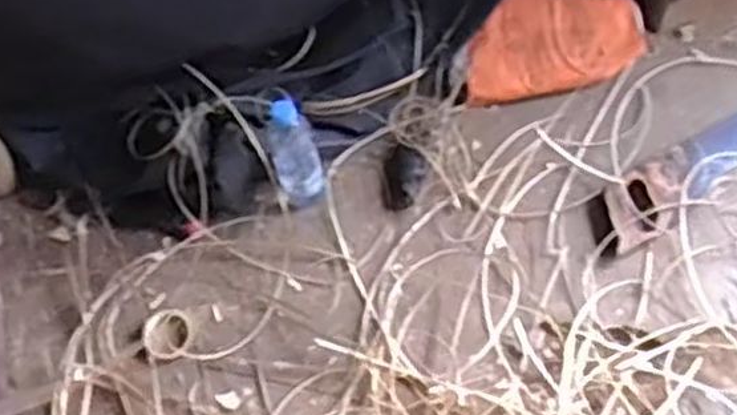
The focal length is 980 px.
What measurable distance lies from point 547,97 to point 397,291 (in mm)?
393

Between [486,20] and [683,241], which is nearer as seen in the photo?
[683,241]

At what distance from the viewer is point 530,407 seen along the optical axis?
1358mm

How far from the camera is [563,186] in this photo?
1.491 metres

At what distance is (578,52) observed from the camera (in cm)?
156.0

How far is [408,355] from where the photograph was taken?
4.635 ft

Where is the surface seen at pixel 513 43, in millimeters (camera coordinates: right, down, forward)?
(230, -259, 1569)

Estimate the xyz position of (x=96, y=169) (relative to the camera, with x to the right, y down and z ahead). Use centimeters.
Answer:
(-42.3, -5.7, 154.6)

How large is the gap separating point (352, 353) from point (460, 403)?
0.557 ft

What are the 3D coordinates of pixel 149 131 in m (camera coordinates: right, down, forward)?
(-0.332, -0.115, 1.511)

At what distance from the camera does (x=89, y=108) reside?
4.985 feet

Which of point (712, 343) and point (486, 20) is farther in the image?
point (486, 20)

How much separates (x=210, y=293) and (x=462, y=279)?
0.379 meters

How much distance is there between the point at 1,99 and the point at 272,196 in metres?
0.433

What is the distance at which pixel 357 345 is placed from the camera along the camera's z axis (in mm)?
1430

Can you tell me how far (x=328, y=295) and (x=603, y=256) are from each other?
1.353 ft

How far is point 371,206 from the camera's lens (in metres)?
1.523

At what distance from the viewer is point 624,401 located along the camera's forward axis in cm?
136.1

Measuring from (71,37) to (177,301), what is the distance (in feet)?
1.328

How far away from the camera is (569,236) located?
1457 millimetres
